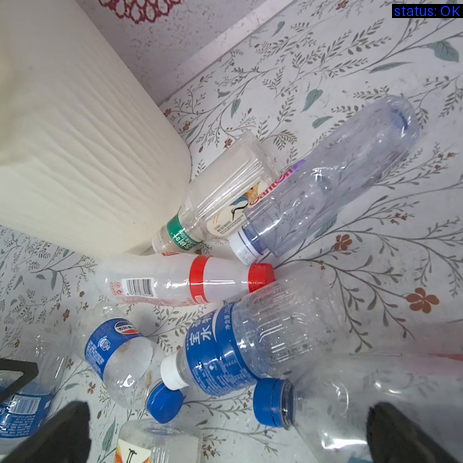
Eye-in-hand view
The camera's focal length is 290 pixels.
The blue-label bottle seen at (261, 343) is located 12.0 cm from the end effector's fingertips.
